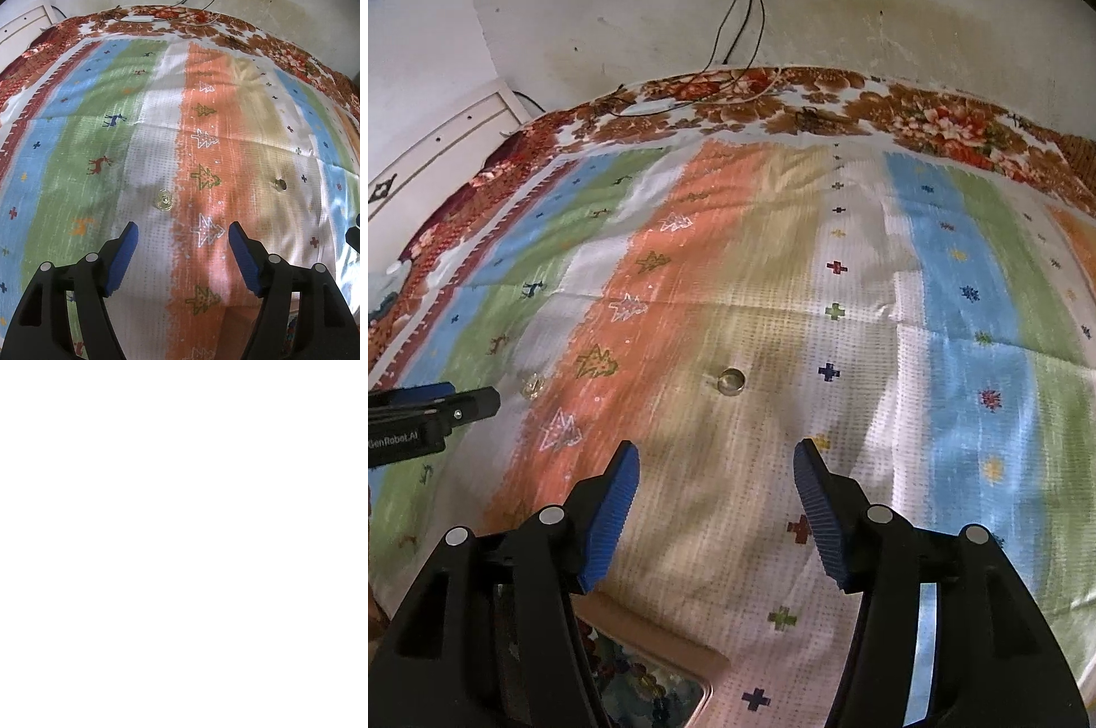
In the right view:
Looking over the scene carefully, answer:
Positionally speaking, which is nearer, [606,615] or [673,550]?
[606,615]

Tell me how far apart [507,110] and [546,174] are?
2.038 feet

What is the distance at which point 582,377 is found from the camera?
0.903ft

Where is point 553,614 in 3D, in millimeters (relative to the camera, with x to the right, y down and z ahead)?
(-32, 46, 44)

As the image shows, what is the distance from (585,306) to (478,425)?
0.529 feet

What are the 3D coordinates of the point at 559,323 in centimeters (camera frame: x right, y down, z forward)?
(-17.5, -4.2, 31.7)

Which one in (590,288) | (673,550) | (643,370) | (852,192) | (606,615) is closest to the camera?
(606,615)

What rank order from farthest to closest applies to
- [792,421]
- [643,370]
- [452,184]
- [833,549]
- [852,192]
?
[452,184], [852,192], [643,370], [792,421], [833,549]

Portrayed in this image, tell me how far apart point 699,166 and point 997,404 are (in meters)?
0.50

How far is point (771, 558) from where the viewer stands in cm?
18.3

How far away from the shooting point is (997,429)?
0.672 ft

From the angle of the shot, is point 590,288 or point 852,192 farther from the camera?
point 852,192

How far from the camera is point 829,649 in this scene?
0.458ft

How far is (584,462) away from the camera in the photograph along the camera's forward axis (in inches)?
9.06

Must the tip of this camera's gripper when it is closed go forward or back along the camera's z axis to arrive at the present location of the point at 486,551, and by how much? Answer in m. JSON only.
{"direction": "back", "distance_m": 0.069}

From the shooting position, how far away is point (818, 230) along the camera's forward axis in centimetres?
34.8

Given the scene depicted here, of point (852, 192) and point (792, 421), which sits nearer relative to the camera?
point (792, 421)

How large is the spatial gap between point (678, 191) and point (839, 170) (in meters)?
0.23

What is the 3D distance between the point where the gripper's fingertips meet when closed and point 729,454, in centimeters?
9.9

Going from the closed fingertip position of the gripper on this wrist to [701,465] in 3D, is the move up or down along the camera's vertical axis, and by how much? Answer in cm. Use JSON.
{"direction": "down", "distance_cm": 3.0}

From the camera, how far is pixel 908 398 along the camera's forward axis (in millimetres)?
230

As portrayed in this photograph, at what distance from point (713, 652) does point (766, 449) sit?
0.14 metres

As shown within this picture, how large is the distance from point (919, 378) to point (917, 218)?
0.766 feet

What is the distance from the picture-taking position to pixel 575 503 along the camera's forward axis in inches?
3.13

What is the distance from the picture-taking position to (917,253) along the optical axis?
0.31m

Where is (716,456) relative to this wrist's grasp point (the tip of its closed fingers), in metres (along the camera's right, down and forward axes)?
(-0.008, 0.025, 0.096)

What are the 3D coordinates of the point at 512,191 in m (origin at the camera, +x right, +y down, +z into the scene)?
(-0.479, -0.381, 0.574)
